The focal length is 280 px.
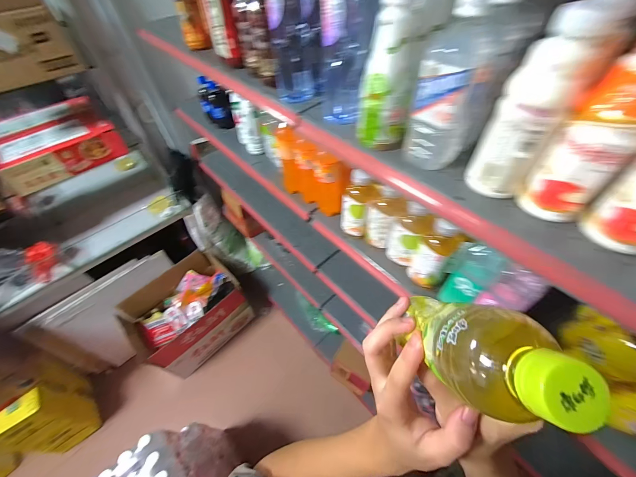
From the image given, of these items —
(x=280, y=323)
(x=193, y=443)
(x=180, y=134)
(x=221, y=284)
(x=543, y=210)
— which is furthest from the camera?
(x=280, y=323)

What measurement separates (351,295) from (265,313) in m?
0.985

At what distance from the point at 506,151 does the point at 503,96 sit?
0.199ft

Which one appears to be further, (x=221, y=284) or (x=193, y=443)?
(x=221, y=284)

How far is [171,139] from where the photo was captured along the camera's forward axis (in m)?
1.394

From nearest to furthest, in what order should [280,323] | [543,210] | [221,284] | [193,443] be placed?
[543,210] < [193,443] < [221,284] < [280,323]

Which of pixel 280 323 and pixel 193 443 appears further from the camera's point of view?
pixel 280 323

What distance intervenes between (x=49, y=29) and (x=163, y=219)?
80.8cm

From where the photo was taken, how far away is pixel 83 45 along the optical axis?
1.046 meters

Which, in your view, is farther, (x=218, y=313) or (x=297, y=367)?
(x=297, y=367)

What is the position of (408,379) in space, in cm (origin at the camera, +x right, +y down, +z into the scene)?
(7.6, 11.7, 23.1)

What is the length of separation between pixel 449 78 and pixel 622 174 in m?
0.203

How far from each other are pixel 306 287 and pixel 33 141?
133.1 centimetres

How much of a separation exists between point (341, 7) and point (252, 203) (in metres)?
0.868

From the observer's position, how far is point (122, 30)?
3.583 ft

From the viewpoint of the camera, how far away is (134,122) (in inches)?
51.43

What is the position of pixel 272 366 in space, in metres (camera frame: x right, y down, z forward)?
(-0.301, 0.855, 1.845)

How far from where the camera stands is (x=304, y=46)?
513 mm

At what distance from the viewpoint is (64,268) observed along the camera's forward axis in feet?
4.216

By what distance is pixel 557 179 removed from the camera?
0.314 metres

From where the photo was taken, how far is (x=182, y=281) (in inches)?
66.07

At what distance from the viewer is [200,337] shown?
1487 mm

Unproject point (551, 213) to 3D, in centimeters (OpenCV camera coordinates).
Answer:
(28.4, -3.0, 33.6)
